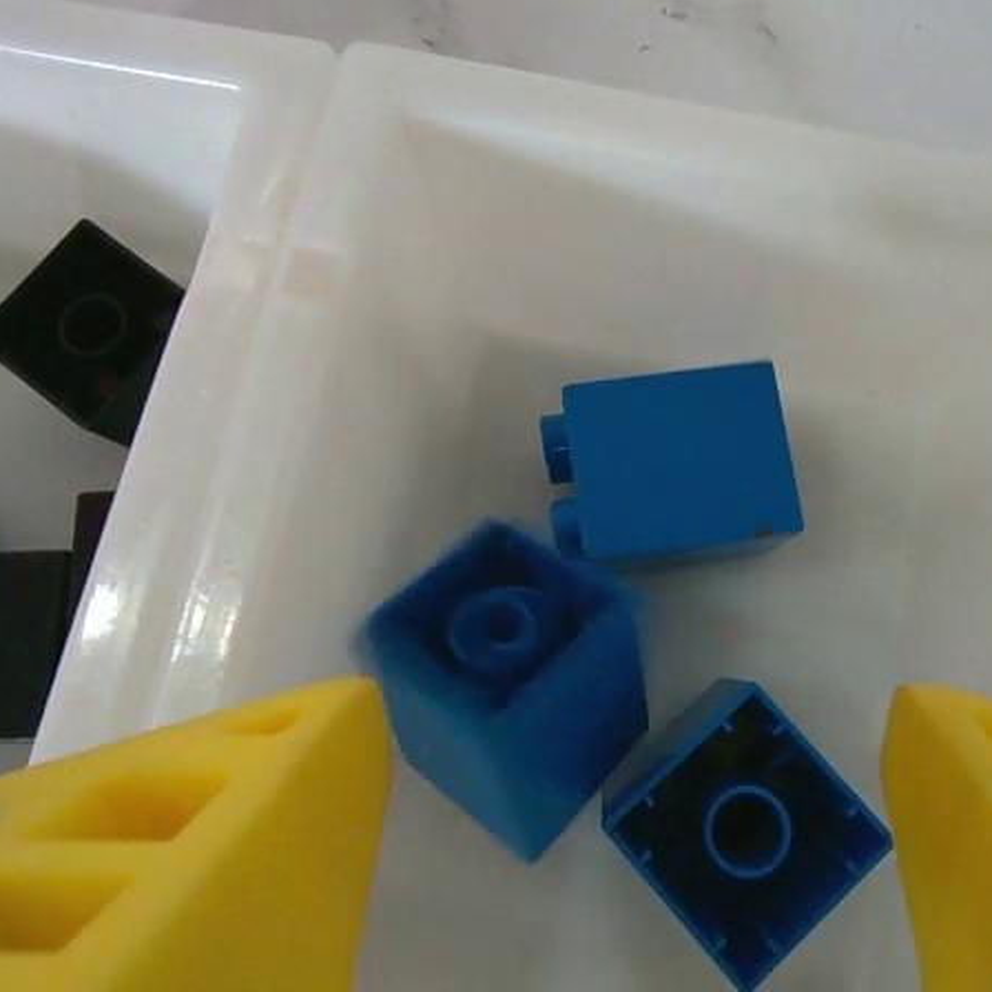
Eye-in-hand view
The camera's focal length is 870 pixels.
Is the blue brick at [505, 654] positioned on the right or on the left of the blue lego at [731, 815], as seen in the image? left
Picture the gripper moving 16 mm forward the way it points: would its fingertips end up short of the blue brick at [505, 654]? yes
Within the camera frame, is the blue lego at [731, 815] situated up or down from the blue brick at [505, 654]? down
